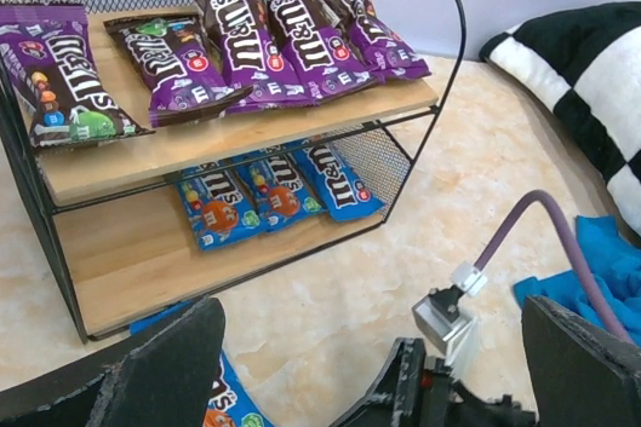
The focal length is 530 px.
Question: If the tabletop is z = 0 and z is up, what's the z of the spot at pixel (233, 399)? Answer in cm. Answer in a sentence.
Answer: Measured up from the tabletop, the spot at pixel (233, 399) is at 1.7cm.

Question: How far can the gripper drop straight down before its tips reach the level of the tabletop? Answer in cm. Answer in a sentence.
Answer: To bring its tips level with the tabletop, the hand must descend 28.3cm.

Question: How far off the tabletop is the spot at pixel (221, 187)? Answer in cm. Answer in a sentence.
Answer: Measured up from the tabletop, the spot at pixel (221, 187) is at 4.1cm.

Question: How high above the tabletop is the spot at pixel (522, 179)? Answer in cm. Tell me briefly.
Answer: The spot at pixel (522, 179) is 0.0cm above the tabletop.

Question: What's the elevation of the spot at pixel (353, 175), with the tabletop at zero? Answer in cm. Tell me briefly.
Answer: The spot at pixel (353, 175) is 3.3cm above the tabletop.

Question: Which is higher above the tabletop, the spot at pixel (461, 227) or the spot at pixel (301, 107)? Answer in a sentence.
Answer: Of the spot at pixel (461, 227) and the spot at pixel (301, 107), the spot at pixel (301, 107) is higher.

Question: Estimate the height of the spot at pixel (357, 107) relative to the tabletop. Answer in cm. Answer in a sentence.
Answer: Measured up from the tabletop, the spot at pixel (357, 107) is at 16.9cm.

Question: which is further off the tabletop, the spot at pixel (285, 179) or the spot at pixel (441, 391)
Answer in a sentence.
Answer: Of the spot at pixel (285, 179) and the spot at pixel (441, 391), the spot at pixel (441, 391) is higher.

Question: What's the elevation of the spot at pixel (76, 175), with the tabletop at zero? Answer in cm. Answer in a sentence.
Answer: Measured up from the tabletop, the spot at pixel (76, 175) is at 17.0cm.

